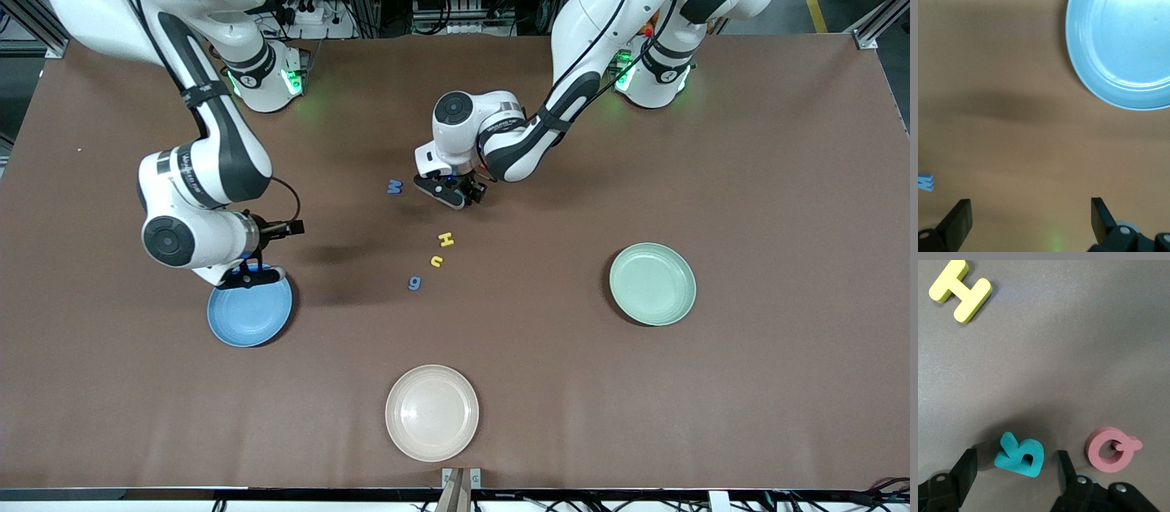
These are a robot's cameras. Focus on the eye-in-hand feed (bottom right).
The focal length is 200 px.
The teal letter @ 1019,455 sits 14.5 centimeters from the camera.
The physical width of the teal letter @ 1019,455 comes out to 3.0 centimeters.
